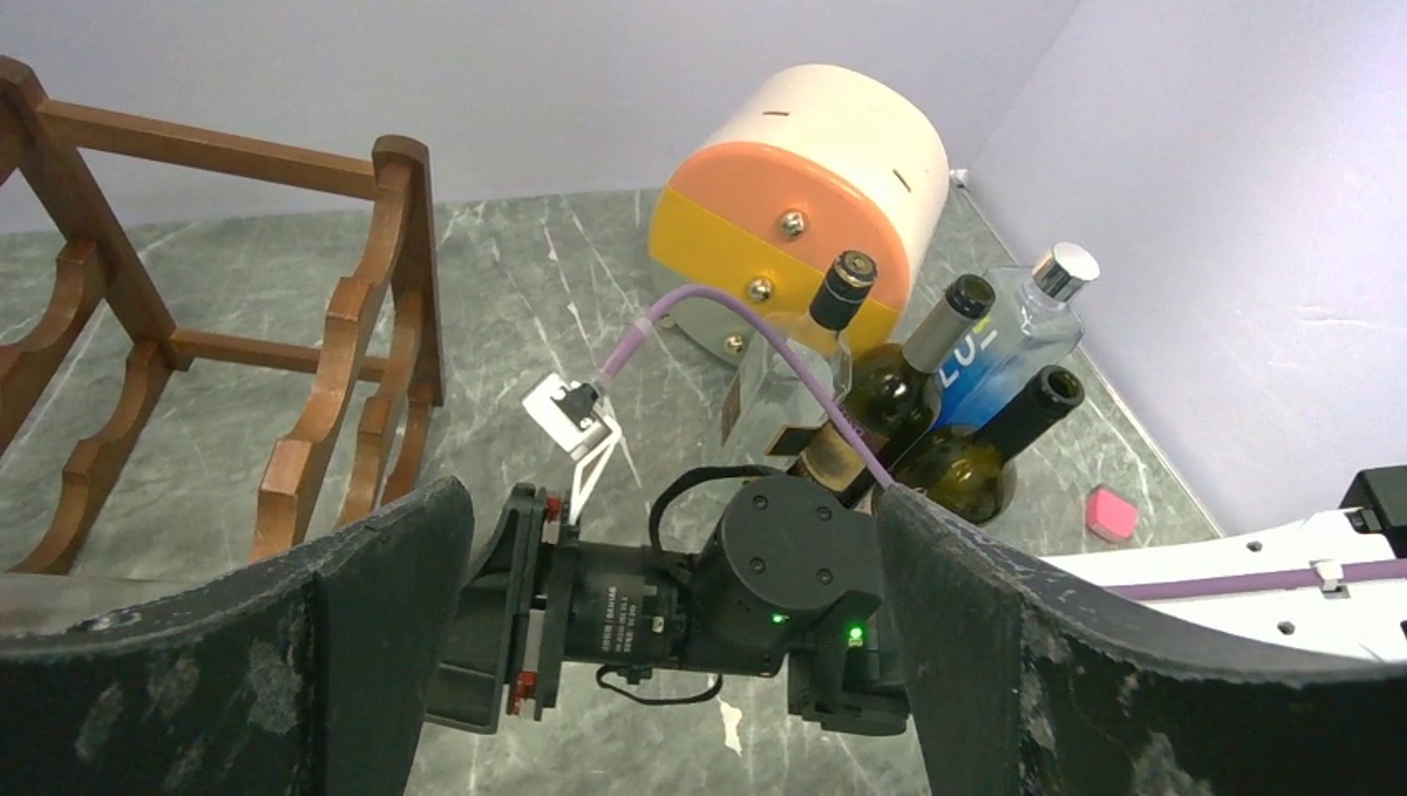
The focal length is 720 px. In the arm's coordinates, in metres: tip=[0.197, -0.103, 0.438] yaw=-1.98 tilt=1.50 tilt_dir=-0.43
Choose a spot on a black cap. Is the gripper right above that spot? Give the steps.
Black cap: pixel (847, 282)
Spot straight below the gripper: (525, 773)
Gap right in the picture ≈ 0.139 m
Gap up in the picture ≈ 0.241 m
Picture right, in the arm's axes = (cos(yaw), sin(yaw)) = (cos(-1.98), sin(-1.98)) = (-0.398, -0.917)
Picture up, in the arm's axes = (-sin(yaw), cos(yaw)) = (0.917, -0.398)
Move = gap right × picture right + gap up × picture up = 0.139 × (-0.398, -0.917) + 0.241 × (0.917, -0.398) = (0.166, -0.223) m
Goal = tip + move = (0.197, -0.103) + (0.166, -0.223) = (0.363, -0.326) m
Length of the move = √(0.166² + (-0.223)²) = 0.278 m
Lined up (within 0.02 m)? 0.278 ≥ 0.02, so no
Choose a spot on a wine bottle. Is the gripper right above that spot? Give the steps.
Wine bottle: pixel (891, 402)
Spot straight below the gripper: (525, 773)
Gap right in the picture ≈ 0.206 m
Gap up in the picture ≈ 0.218 m
Picture right, in the arm's axes = (cos(yaw), sin(yaw)) = (cos(-1.98), sin(-1.98)) = (-0.398, -0.917)
Picture up, in the arm's axes = (-sin(yaw), cos(yaw)) = (0.917, -0.398)
Move = gap right × picture right + gap up × picture up = 0.206 × (-0.398, -0.917) + 0.218 × (0.917, -0.398) = (0.118, -0.276) m
Goal = tip + move = (0.197, -0.103) + (0.118, -0.276) = (0.315, -0.379) m
Length of the move = √(0.118² + (-0.276)²) = 0.300 m
Lined up (within 0.02 m)? 0.300 ≥ 0.02, so no
